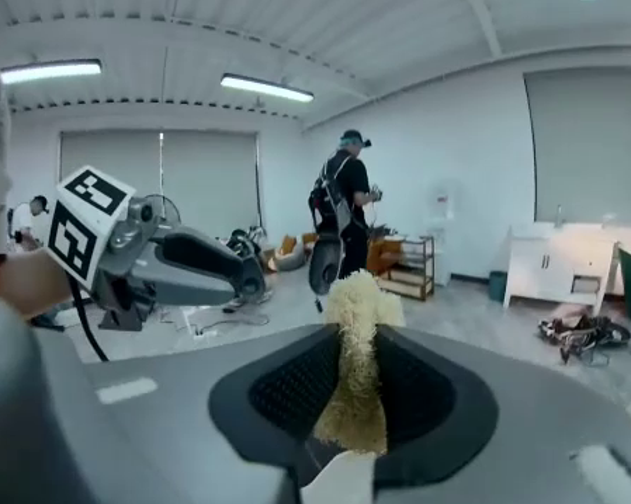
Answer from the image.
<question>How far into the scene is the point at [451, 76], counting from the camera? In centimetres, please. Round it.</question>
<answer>169</answer>
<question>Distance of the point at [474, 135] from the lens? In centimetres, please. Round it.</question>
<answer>176</answer>
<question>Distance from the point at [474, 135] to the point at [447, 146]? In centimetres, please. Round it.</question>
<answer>36</answer>
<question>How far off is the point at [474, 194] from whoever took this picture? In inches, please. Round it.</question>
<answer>78</answer>
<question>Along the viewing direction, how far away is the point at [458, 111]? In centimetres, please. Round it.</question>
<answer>180</answer>
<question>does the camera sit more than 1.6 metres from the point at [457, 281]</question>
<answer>yes</answer>
